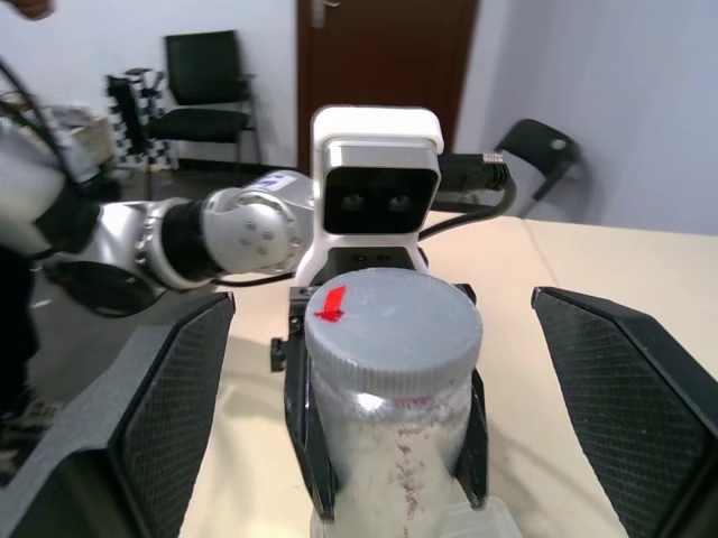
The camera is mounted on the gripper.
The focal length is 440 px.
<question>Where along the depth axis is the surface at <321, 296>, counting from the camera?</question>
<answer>The surface at <321, 296> sits about 11 centimeters away.</answer>
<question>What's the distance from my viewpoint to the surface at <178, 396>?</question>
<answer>Looks like 7 centimeters.</answer>
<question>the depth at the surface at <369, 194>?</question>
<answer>Roughly 16 centimeters.</answer>
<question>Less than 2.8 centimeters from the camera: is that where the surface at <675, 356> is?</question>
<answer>no</answer>
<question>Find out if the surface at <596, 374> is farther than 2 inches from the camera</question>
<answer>yes</answer>
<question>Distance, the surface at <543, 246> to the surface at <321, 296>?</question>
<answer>That's roughly 58 centimeters.</answer>
